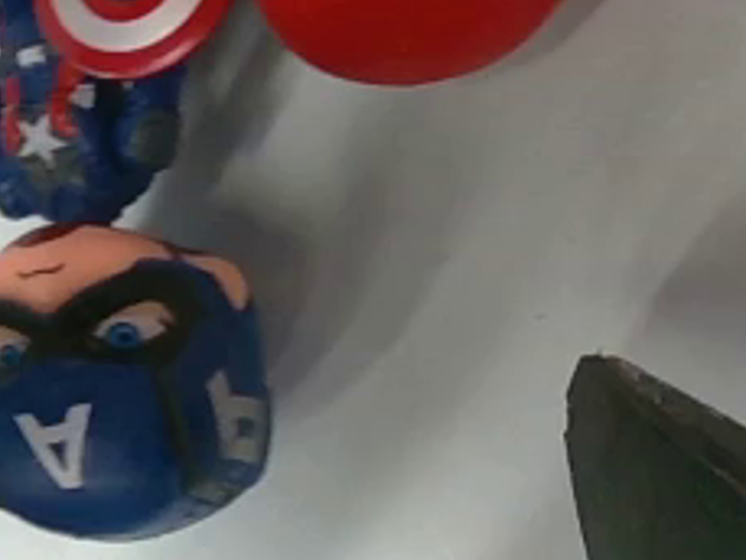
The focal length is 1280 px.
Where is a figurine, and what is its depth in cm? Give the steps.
Location: (109, 372)
Opposite edges: (115, 229), (115, 538)
Apparent size = 538 − 229 = 309 px
True size ≈ 3.8 cm
Distance = focal length × true size / apparent size = 1280 × 3.8 / 309 = 15.7 cm
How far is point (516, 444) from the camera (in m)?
0.168
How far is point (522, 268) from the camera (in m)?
0.166
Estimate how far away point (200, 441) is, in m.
0.153
